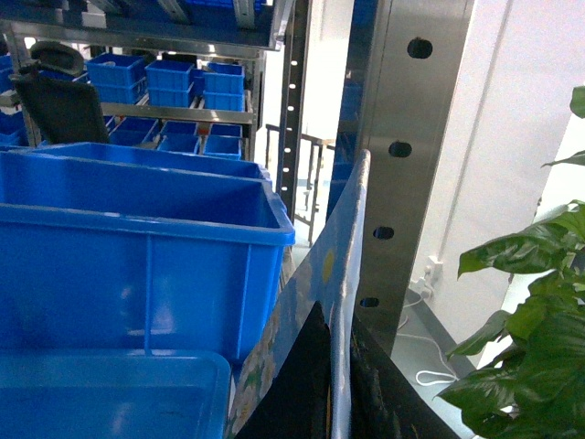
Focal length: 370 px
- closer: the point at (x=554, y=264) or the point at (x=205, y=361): The point at (x=205, y=361)
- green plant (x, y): (x=531, y=320)
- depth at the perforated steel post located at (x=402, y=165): 20 cm
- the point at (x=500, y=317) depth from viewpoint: 100 cm
